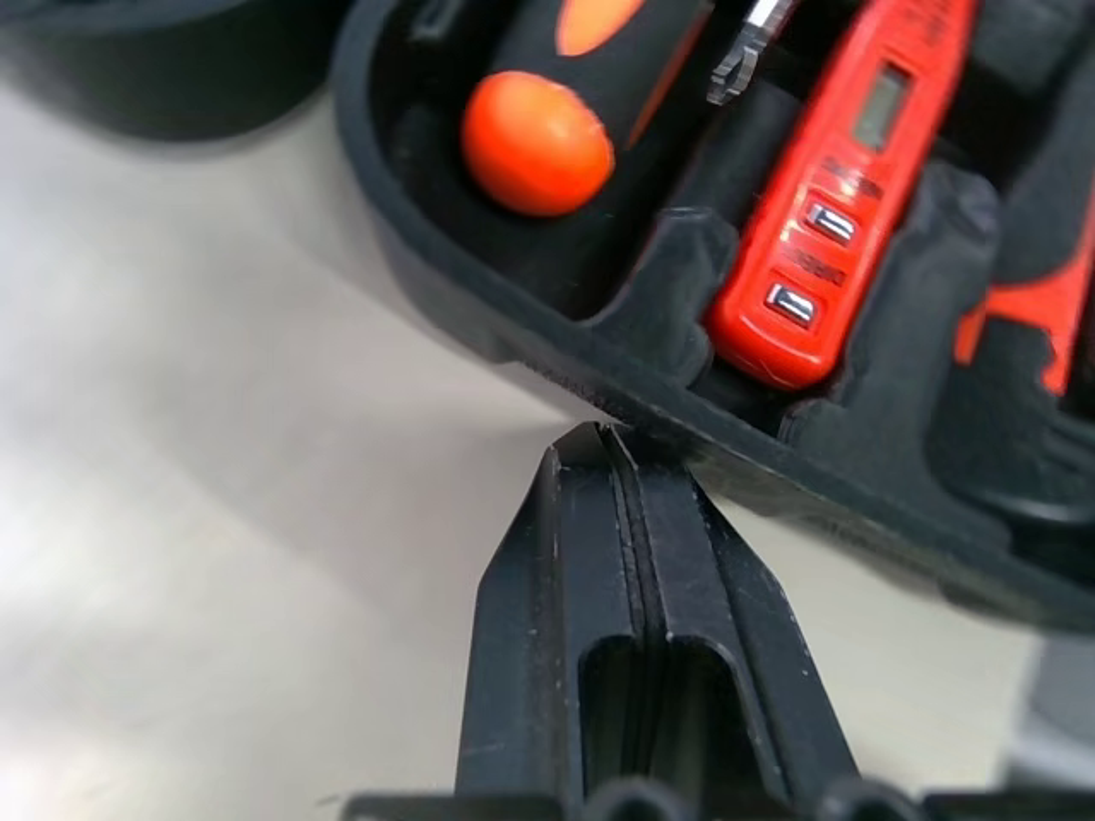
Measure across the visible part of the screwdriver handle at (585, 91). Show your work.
True size ≈ 2.4 cm
Edges: (499, 44), (645, 124)
Size in the image = √((645 - 499)² + (124 - 44)²) = 166 px
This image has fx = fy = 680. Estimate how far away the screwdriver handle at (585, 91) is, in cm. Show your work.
Distance = focal length · true size / size in the image = 680 · 2.4 / 166 = 9.8 cm
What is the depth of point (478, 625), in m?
0.061
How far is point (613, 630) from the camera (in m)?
0.056
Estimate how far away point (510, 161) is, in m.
0.094
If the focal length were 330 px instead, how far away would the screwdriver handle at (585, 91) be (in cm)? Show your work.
Distance = focal length · true size / size in the image = 330 · 2.4 / 166 = 4.8 cm
